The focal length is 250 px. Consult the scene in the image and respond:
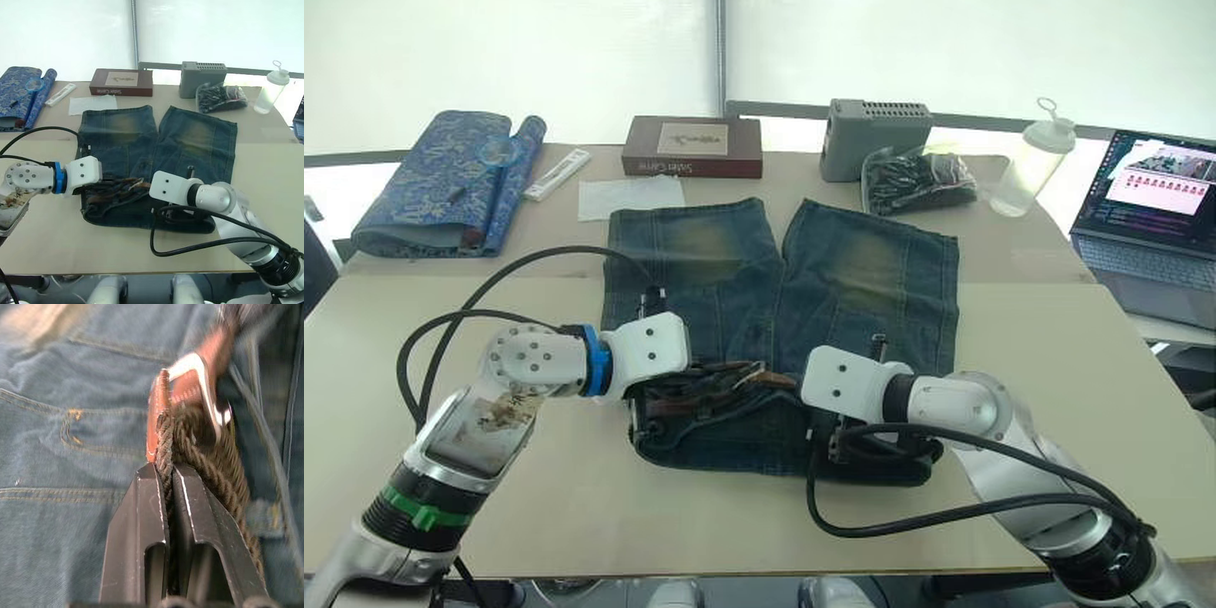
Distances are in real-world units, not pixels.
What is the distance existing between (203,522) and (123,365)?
19.5 centimetres

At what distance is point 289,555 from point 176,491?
8.6 cm

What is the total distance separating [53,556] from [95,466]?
69mm

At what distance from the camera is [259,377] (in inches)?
6.60

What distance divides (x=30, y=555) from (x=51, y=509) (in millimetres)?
35

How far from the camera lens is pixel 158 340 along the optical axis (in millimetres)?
227

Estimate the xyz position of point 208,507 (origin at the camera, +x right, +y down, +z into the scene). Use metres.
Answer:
(0.015, 0.014, 0.068)

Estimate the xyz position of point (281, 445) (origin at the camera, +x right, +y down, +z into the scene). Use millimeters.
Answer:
(75, -6, 148)

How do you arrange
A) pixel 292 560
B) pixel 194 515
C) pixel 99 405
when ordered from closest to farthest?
1. pixel 194 515
2. pixel 292 560
3. pixel 99 405

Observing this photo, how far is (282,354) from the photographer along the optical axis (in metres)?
0.17

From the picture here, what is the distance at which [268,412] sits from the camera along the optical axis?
15.8cm

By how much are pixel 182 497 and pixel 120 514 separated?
0.059 ft

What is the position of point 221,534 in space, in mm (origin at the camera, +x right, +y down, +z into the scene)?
(17, 20, 62)

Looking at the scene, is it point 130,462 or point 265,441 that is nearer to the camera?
point 265,441

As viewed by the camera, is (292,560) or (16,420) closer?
(292,560)

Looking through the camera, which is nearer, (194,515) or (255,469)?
(194,515)

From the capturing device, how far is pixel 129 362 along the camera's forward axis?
0.23 metres

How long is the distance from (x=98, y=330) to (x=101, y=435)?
132 mm

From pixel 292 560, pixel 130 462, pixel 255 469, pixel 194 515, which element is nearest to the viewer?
pixel 194 515

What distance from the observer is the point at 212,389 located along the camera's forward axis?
117 mm

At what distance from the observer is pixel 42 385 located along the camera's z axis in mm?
242

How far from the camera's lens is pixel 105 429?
19.9 centimetres

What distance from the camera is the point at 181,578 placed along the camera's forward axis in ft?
0.22
